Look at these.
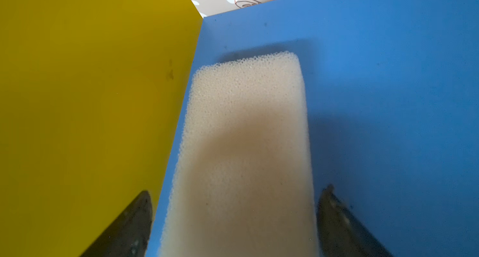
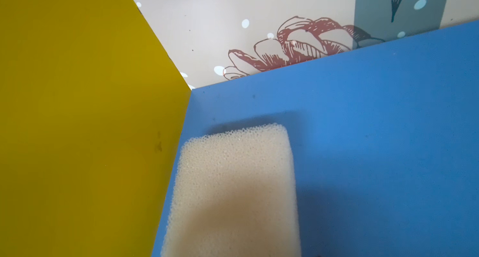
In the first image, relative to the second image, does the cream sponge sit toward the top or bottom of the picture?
Top.

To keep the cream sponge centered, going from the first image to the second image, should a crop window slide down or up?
Down.

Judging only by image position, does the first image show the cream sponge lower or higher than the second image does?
Higher.

